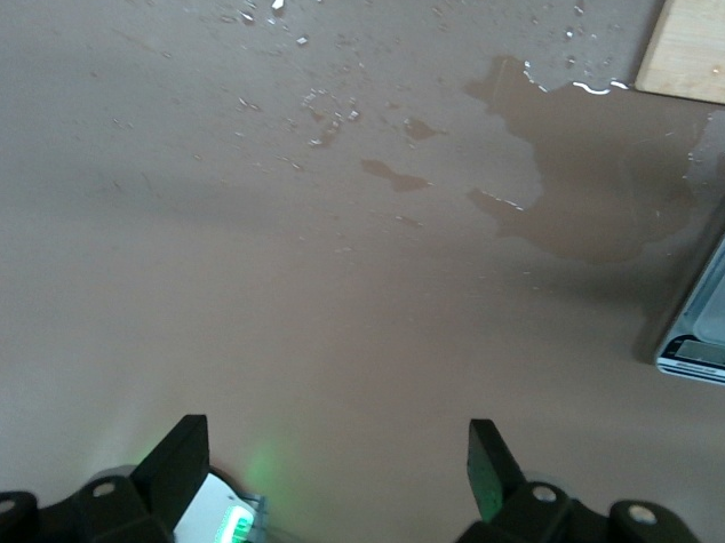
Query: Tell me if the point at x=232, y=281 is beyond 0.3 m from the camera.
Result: yep
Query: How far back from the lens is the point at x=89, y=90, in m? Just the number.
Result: 0.42
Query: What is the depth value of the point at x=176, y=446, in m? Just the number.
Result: 0.13
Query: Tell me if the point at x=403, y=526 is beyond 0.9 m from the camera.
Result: nope
